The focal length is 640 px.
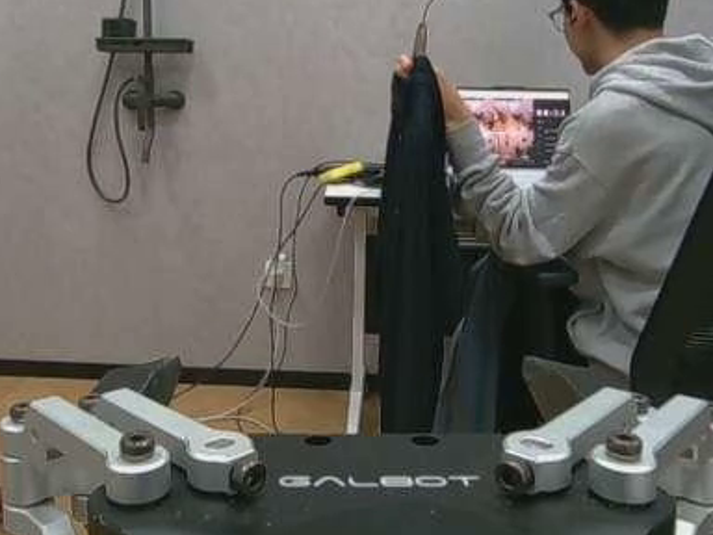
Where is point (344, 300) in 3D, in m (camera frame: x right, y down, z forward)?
(-0.039, 0.102, 2.155)

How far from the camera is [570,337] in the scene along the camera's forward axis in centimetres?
120.1

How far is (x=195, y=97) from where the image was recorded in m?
1.991

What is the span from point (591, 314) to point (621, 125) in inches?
14.07

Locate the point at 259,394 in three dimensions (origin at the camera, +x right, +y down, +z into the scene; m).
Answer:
(-0.325, 0.420, 2.188)

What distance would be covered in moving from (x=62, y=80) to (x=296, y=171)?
2.681 ft

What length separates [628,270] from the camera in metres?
1.092

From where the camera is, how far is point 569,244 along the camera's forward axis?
3.641 feet

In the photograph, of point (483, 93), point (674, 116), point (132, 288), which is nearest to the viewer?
point (674, 116)

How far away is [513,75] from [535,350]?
1072 mm

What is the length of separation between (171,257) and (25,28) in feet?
2.880

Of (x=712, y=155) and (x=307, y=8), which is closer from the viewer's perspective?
(x=712, y=155)

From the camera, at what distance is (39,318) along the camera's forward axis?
2.200 metres

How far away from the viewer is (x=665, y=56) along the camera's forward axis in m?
1.009

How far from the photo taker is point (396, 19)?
1919 millimetres

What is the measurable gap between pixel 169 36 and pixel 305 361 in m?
1.157

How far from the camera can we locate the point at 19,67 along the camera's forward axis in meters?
1.968

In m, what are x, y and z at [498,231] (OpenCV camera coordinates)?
(0.254, -0.067, 1.163)

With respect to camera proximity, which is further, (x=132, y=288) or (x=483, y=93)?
(x=132, y=288)

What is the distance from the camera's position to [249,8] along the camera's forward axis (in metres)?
1.914

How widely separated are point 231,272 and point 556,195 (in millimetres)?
1305

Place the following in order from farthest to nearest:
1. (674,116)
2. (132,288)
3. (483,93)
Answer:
(132,288), (483,93), (674,116)

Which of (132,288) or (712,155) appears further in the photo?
(132,288)
